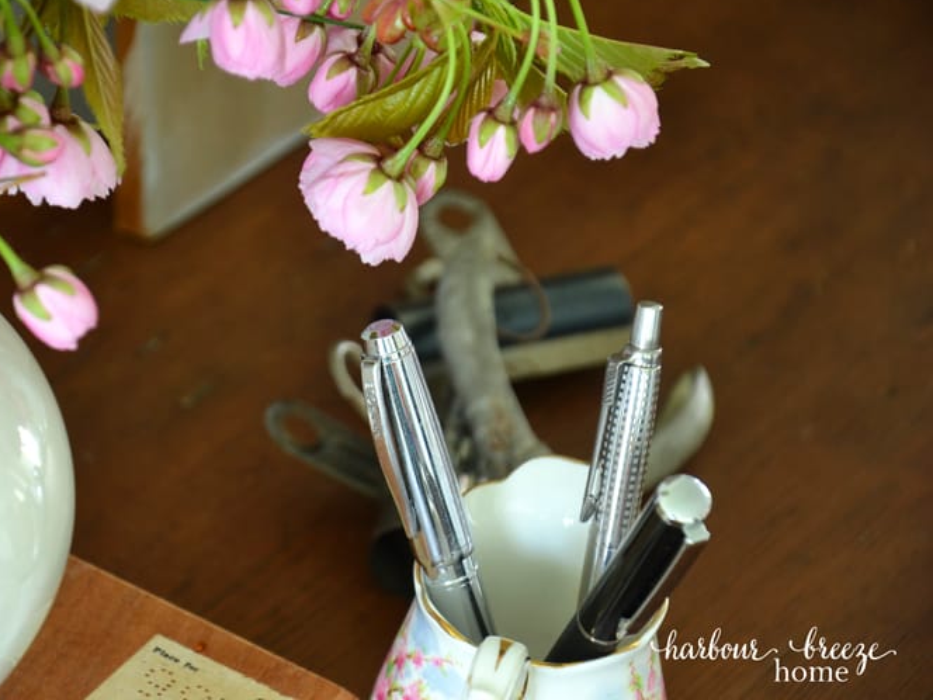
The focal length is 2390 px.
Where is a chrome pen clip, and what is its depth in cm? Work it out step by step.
Pixel: (387, 443)
Edges: (364, 356), (412, 540)
Size in pixels = sqrt((412 - 364)^2 + (540 - 356)^2) = 190 px
Physical size: about 4.1 cm
Distance from the camera = focal length * physical size / size in pixels = 2390 * 4.1 / 190 = 51.6 cm
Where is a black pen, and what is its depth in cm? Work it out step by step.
Pixel: (640, 571)
Edges: (572, 661), (703, 482)
Size in pixels = sqrt((703 - 572)^2 + (661 - 482)^2) = 222 px
Physical size: about 4.6 cm
Distance from the camera = focal length * physical size / size in pixels = 2390 * 4.6 / 222 = 49.5 cm
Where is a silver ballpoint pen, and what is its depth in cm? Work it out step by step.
Pixel: (423, 478)
Edges: (375, 323), (474, 641)
Size in pixels = sqrt((474 - 375)^2 + (641 - 323)^2) = 333 px
Physical size: about 7.3 cm
Distance from the camera = focal length * physical size / size in pixels = 2390 * 7.3 / 333 = 52.4 cm
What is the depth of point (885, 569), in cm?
67.4
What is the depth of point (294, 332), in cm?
78.2
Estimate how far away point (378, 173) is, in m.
0.461
